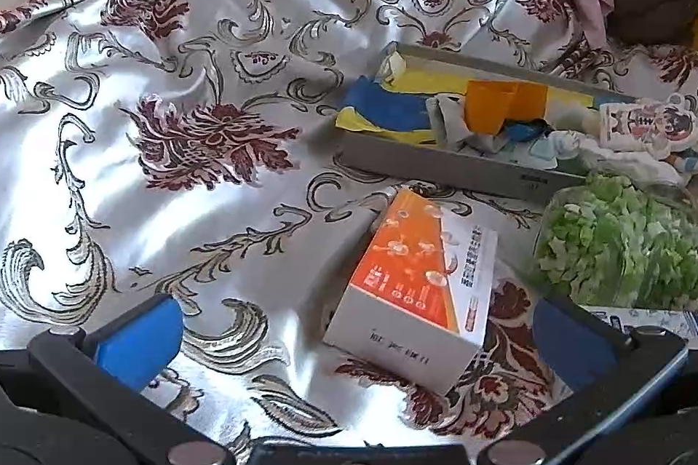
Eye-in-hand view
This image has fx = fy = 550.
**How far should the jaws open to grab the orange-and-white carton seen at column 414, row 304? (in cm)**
7.6 centimeters

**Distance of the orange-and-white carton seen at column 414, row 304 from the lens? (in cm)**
27.2 centimeters

